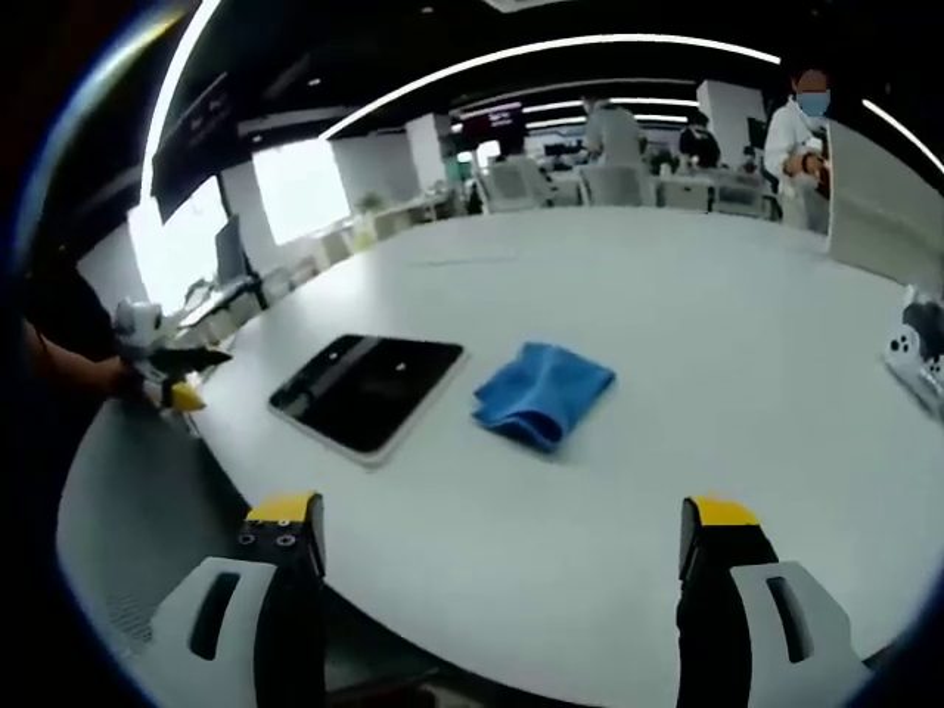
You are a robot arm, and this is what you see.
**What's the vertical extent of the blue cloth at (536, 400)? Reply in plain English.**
I'd say 1.2 in.

